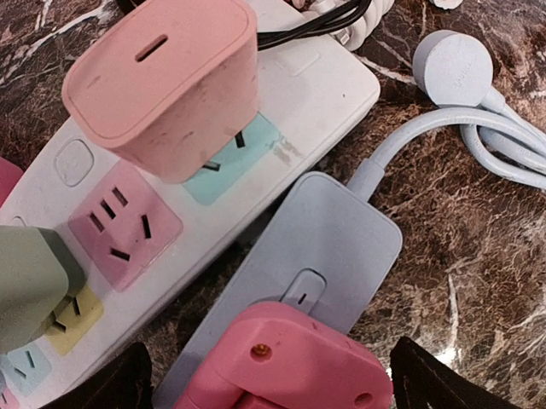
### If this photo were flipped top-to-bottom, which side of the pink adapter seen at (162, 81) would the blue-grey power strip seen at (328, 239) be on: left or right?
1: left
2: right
2

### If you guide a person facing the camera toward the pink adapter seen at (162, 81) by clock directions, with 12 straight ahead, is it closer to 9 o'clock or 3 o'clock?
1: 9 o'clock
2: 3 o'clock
2

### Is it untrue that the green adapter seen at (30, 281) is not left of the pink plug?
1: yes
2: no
1

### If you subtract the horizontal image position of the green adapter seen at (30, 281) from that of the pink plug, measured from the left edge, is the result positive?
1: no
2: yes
2

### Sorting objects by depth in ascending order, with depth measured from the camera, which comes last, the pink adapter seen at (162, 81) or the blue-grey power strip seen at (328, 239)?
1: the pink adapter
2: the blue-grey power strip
2

